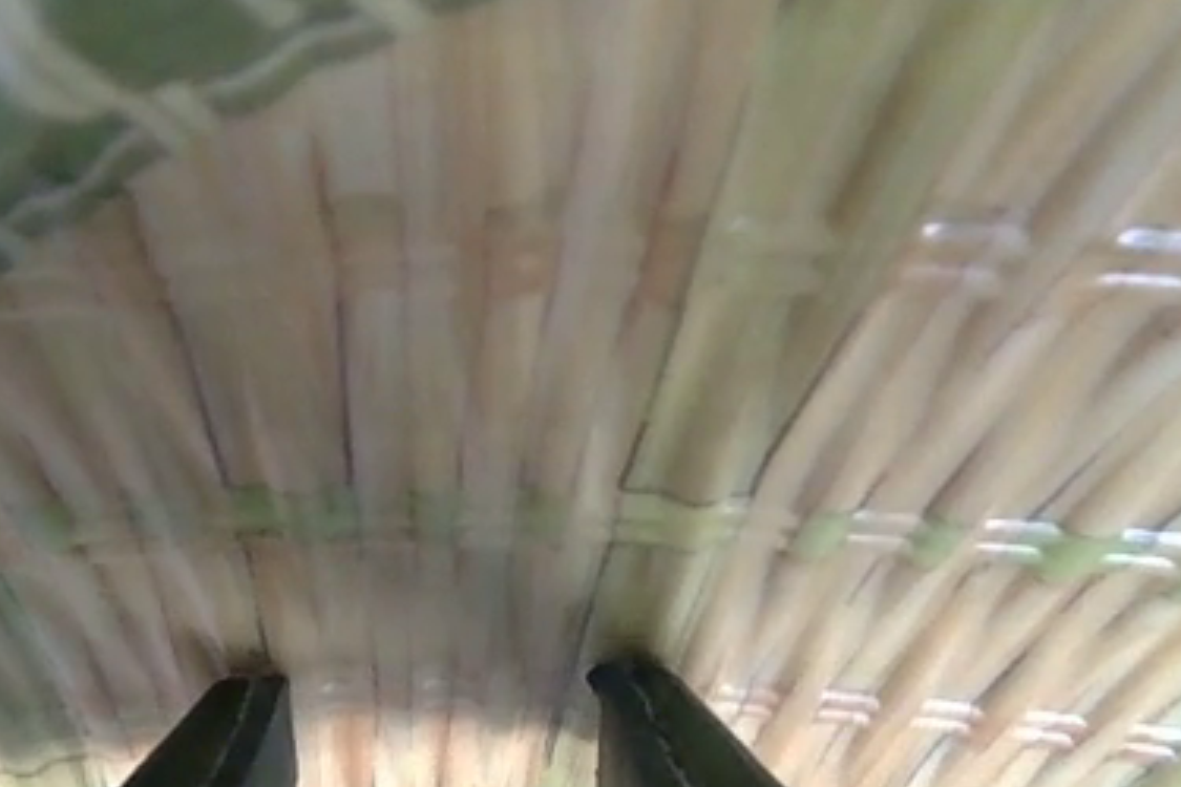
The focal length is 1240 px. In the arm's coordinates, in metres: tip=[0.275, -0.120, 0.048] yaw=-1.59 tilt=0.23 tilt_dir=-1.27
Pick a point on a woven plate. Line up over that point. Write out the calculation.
Woven plate: pixel (684, 130)
Going straight down, the gripper lands at: (432, 699)
Error right in the image: about 0.015 m
Error up in the image: about 0.048 m
Image right, in the arm's axes = (cos(yaw), sin(yaw)) = (cos(-1.59), sin(-1.59)) = (-0.019, -1.000)
Image up, in the arm's axes = (-sin(yaw), cos(yaw)) = (1.000, -0.019)
Move = error right * image right + error up * image up = 0.015 * (-0.019, -1.000) + 0.048 * (1.000, -0.019) = (0.048, -0.016) m
Target = tip + move = (0.275, -0.120) + (0.048, -0.016) = (0.323, -0.136) m
Distance to move = sqrt(0.048^2 + (-0.016)^2) = 0.051 m
Already lined up (within 0.02 m)? 0.051 >= 0.02, so no
